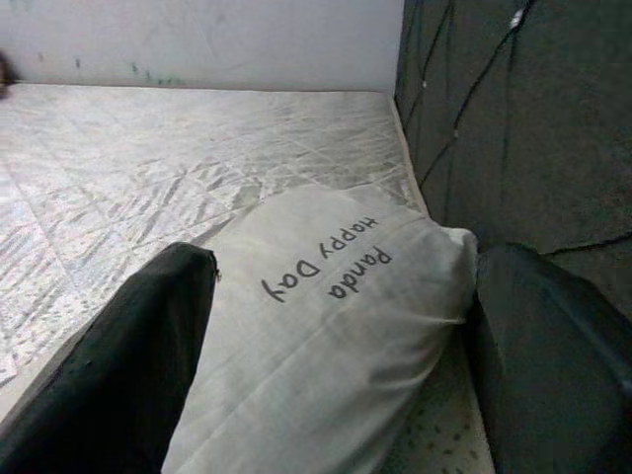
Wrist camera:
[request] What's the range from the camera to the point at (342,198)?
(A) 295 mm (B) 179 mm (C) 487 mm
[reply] C
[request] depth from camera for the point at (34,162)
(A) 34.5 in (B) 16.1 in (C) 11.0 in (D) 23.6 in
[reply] A
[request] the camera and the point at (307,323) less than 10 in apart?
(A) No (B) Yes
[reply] A
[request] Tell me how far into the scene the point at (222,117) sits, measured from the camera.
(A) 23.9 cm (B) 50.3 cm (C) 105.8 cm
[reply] C
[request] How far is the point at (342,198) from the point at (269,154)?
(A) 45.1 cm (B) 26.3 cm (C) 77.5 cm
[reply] A
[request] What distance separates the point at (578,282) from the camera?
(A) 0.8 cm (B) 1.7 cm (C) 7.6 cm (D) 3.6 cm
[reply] C
